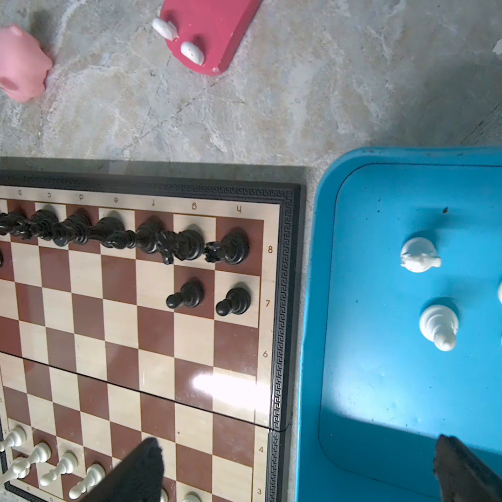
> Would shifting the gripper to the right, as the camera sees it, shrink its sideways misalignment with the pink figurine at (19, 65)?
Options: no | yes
no
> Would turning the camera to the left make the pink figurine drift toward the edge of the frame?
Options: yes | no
no
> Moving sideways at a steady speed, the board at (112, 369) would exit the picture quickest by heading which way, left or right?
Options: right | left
left
